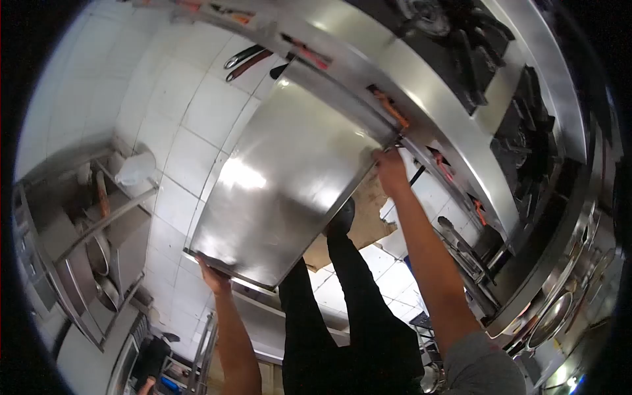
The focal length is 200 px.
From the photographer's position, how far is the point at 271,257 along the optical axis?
2.014 feet

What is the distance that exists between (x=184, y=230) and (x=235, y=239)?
694 millimetres

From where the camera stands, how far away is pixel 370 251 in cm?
113.2

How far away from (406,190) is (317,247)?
37.39 inches

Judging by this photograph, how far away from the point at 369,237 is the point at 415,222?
2.254 ft

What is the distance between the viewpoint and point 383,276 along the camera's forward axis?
3.953ft

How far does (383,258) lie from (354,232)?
30.3 cm

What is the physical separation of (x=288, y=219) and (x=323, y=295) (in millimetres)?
961

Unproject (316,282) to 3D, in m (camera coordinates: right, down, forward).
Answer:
(-0.021, 0.457, 1.178)

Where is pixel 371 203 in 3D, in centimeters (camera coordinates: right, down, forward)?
(26.2, -2.1, 100.6)

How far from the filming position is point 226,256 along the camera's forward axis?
1.856 ft

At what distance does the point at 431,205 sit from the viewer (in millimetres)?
1044

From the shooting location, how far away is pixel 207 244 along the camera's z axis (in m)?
0.529

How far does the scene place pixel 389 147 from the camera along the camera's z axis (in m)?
0.483

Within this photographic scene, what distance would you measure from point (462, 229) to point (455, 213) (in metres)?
0.151

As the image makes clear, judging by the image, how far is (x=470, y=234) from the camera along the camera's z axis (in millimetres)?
1068

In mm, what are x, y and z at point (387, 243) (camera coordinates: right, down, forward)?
(384, 203, 1106)

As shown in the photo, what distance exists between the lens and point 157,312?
116.1 cm
